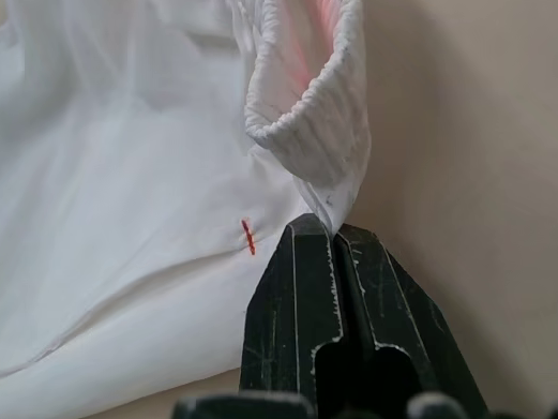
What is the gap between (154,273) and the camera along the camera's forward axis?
0.13 m

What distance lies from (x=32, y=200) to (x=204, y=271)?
0.13m

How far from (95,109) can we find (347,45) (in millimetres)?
147

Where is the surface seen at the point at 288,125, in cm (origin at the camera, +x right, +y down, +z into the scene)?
(0.2, -1.3, 6.6)

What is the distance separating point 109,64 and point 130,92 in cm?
1.9

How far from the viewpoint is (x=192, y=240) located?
125 mm

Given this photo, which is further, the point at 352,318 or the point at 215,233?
the point at 215,233

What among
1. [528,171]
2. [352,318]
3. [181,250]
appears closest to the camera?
[352,318]

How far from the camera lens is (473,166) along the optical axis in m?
0.10

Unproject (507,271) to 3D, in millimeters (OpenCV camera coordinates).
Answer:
(48, 13, 87)

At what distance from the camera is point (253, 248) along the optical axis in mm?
113

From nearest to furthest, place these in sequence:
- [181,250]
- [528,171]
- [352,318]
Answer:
[352,318], [528,171], [181,250]

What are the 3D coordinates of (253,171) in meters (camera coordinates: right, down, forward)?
(-0.007, -0.011, 0.120)

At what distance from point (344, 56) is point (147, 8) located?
0.13 m

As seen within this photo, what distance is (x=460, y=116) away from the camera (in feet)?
0.33

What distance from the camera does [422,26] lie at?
112 millimetres

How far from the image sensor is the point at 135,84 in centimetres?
16.6

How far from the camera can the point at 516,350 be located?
3.28 inches

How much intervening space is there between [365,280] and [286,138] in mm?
26

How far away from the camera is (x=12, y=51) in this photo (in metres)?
0.22

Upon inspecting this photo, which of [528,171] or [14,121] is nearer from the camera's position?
[528,171]

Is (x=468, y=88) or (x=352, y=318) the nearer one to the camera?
(x=352, y=318)
